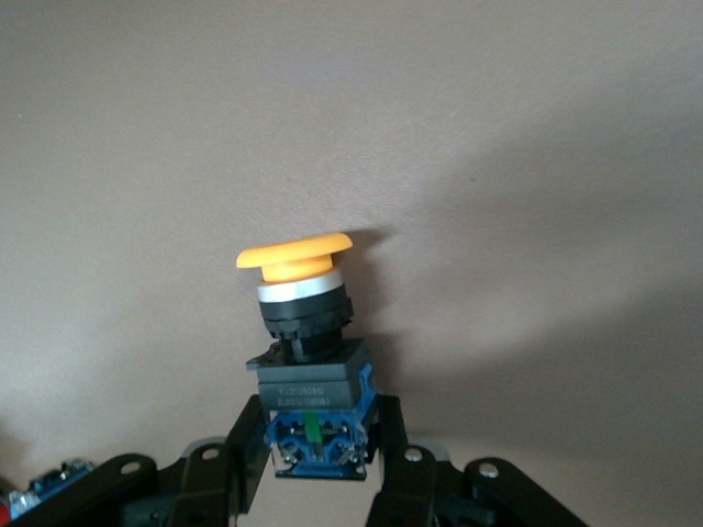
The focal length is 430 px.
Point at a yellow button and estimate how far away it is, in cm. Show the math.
Location: (293, 260)
Edges: (291, 240), (299, 279)
Apparent size = sqrt((299 - 291)**2 + (279 - 240)**2) = 40 px
True size ~ 1.2 cm
Depth = focal length * true size / apparent size = 430 * 1.2 / 40 = 12.9 cm
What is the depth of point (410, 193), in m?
0.151
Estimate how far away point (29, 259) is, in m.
0.212
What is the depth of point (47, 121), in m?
0.196
